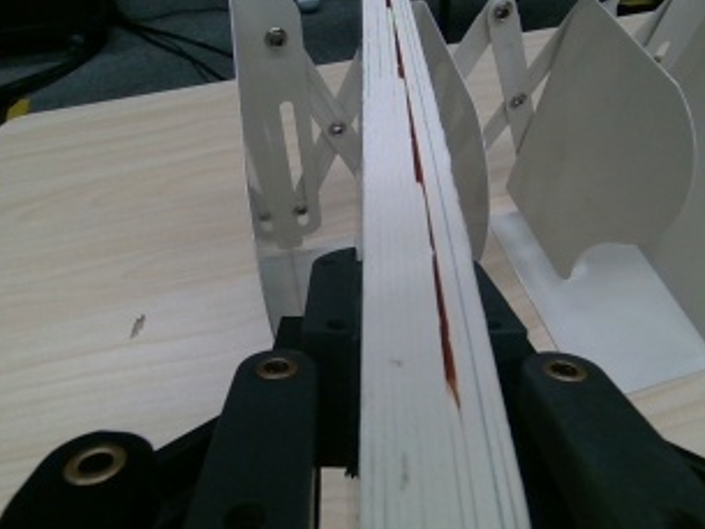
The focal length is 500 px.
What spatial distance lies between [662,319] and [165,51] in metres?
1.543

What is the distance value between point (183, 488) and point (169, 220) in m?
0.300

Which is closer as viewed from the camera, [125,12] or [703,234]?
[703,234]

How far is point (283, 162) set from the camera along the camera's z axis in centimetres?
26.7

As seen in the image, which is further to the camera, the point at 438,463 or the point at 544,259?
the point at 544,259

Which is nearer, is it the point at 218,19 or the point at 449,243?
the point at 449,243

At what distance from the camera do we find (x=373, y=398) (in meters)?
0.066

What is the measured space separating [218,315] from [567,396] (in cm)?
26.1

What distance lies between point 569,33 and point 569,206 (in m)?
0.086

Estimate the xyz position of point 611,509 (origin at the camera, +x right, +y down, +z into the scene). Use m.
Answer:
(0.026, 0.025, 0.050)

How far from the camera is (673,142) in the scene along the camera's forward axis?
191 mm

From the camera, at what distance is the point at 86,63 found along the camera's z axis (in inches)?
57.22

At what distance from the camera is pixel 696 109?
10.38 inches

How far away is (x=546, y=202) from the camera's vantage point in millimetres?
291

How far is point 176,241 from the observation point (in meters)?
0.335

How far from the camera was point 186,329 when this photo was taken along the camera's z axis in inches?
11.80

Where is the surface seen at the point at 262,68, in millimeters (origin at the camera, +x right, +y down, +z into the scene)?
(-38, -83, 213)

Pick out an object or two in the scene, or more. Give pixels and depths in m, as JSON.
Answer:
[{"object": "thin white book", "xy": [417, 278], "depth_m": 0.081}]
